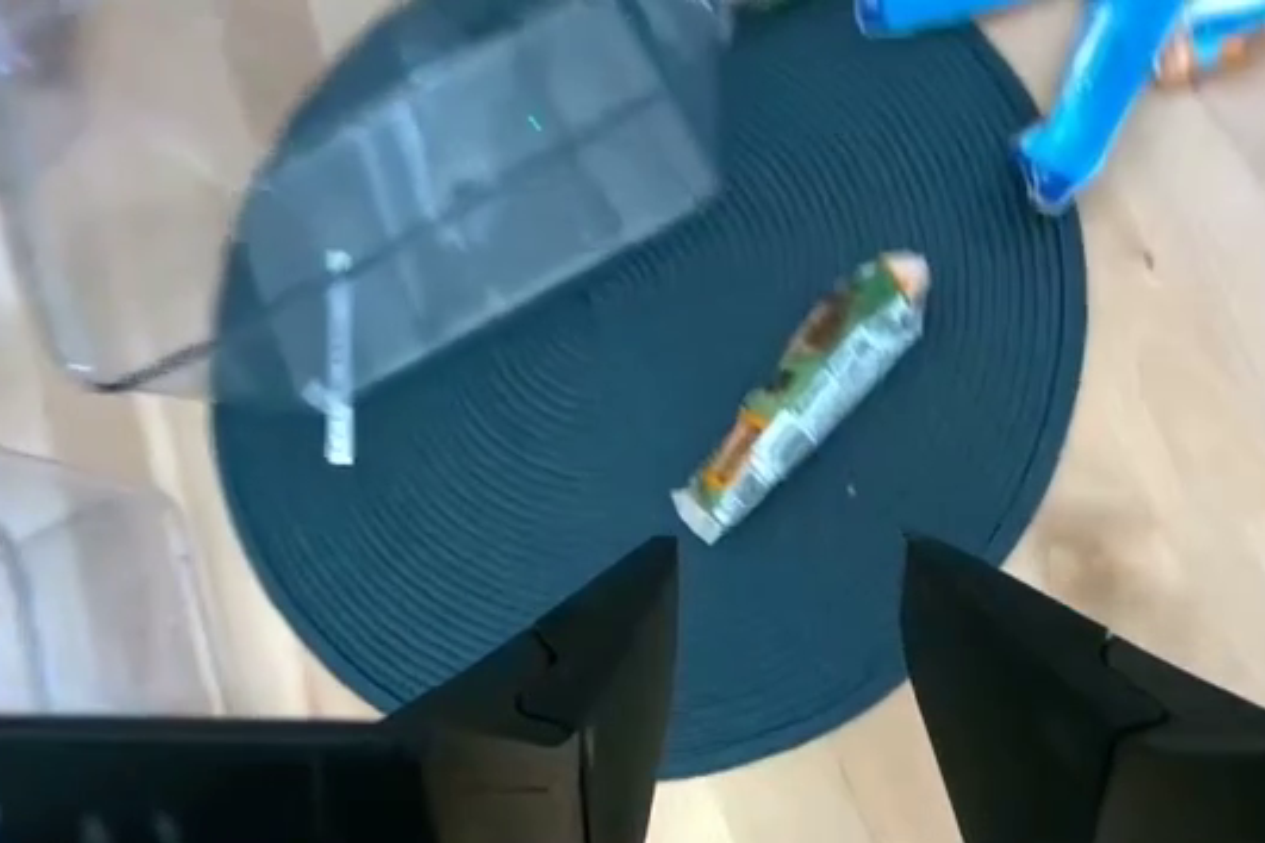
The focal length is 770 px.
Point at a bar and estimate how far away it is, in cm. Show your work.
Location: (806, 398)
Edge pixels: (680, 517), (925, 264)
Span in pixels = √((925 − 680)² + (517 − 264)²) = 352 px
Physical span ≈ 13.0 cm
Depth = focal length × physical span / span in pixels = 770 × 13.0 / 352 = 28.4 cm
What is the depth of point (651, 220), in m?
0.330
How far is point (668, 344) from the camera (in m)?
0.318
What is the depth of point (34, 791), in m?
0.036
